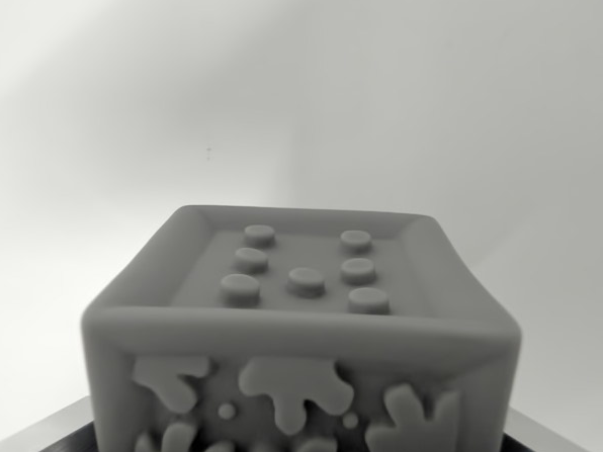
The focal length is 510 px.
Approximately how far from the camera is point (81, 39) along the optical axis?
0.464 feet

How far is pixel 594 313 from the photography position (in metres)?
0.163

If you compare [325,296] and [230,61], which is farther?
[230,61]

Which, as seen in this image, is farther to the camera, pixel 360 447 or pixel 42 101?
pixel 42 101

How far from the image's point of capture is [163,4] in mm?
139

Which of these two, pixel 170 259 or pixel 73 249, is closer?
pixel 170 259

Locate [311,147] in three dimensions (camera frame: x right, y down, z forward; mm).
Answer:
(3, -23, 149)

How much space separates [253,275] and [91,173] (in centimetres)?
9.0

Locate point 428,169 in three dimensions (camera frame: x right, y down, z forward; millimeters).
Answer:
(37, -17, 151)

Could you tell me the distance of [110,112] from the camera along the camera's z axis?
147 mm

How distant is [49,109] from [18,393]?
9.5 centimetres

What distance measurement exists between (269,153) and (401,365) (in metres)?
0.093

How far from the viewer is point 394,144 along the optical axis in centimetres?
14.9

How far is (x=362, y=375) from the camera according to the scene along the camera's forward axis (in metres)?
0.070

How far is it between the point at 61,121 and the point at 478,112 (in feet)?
0.389

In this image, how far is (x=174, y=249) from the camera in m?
0.088

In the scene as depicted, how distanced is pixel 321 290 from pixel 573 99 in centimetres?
10.9

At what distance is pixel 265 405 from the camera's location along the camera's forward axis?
0.072 metres

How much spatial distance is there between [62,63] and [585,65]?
14.5 cm

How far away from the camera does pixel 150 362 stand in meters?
0.069

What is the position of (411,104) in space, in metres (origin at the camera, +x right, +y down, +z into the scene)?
(0.031, -0.034, 0.146)
